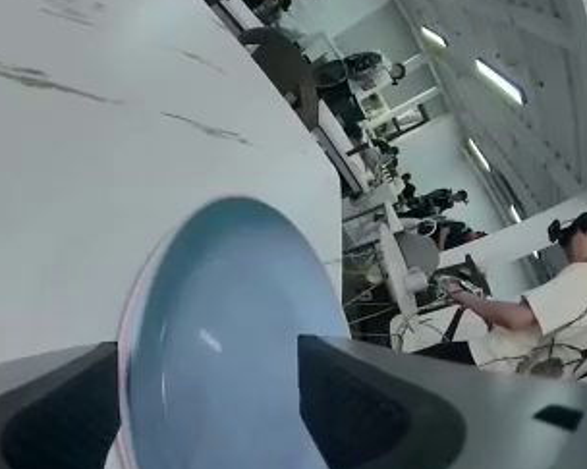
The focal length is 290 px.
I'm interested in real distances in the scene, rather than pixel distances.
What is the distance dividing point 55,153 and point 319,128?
201.3 cm

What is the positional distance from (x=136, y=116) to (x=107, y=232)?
0.113 metres

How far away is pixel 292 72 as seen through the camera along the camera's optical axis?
1.302 m

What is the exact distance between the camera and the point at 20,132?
0.120 metres

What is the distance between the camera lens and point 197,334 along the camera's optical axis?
0.188 metres

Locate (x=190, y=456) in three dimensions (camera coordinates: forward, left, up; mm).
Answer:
(154, 55, -141)

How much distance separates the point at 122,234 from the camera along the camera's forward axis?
6.74 inches

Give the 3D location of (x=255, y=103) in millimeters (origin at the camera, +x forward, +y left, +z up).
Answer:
(428, 52, 206)

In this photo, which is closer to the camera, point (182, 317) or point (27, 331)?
point (27, 331)

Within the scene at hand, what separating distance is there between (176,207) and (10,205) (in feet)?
0.416

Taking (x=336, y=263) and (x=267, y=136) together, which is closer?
(x=267, y=136)

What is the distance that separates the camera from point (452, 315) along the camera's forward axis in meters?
2.257

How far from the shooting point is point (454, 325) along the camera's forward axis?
219.8 cm

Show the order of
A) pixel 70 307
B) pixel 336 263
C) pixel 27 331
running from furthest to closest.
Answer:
pixel 336 263, pixel 70 307, pixel 27 331

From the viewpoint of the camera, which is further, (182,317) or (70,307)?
(182,317)

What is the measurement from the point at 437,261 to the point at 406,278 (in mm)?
1137

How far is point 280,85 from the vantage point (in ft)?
4.389

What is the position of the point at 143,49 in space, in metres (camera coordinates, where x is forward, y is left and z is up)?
(0.242, 0.149, 0.197)

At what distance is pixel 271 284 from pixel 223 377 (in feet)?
0.318

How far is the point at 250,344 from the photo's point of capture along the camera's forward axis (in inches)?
8.97

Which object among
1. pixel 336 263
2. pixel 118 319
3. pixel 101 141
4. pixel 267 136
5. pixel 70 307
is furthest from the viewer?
pixel 336 263

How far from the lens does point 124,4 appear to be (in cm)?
23.3

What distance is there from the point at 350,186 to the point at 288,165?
2007 millimetres
